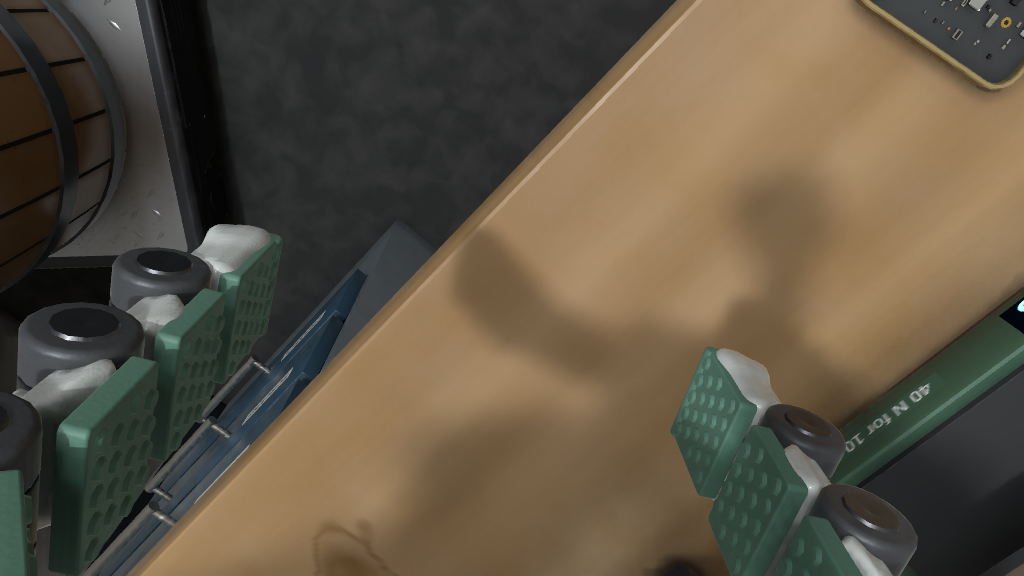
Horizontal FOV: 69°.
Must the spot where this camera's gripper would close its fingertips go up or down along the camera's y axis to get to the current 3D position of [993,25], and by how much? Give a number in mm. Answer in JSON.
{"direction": "up", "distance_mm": 106}

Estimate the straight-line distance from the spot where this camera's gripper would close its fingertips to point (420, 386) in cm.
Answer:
18.0

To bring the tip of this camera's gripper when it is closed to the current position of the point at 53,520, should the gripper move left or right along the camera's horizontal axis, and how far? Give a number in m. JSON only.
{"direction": "left", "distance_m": 0.049}

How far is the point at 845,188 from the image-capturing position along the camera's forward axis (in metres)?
0.288

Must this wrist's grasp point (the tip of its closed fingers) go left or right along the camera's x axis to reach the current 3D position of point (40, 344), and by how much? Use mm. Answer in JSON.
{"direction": "left", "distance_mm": 55}

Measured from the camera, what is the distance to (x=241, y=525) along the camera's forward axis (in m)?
0.353

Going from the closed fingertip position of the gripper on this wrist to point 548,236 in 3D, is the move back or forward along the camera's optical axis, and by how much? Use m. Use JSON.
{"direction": "forward", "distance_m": 0.148}

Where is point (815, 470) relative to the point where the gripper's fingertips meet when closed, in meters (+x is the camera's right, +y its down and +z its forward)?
(0.056, 0.016, -0.024)

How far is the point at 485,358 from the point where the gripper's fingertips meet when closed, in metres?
0.170

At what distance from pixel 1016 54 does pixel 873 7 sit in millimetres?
57

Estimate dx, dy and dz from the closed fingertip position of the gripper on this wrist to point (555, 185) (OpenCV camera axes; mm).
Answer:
(22, -54, 140)

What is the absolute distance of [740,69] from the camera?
27.1cm

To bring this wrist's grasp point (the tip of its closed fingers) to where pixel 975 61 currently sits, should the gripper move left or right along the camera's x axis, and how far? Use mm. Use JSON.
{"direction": "right", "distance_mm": 170}

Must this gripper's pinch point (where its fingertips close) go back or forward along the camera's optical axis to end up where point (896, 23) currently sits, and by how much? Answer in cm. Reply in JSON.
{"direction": "forward", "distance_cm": 11.0}

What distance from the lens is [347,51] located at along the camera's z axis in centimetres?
101.7

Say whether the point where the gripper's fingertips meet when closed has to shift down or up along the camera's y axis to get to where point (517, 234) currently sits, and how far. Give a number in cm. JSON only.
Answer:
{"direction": "up", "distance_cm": 3.6}

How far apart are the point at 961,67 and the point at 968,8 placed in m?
0.020

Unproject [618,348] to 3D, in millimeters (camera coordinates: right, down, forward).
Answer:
(45, 26, 316)

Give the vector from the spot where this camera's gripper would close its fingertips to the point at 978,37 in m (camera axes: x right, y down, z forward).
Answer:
(0.169, -0.103, 0.114)

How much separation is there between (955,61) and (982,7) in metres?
0.019
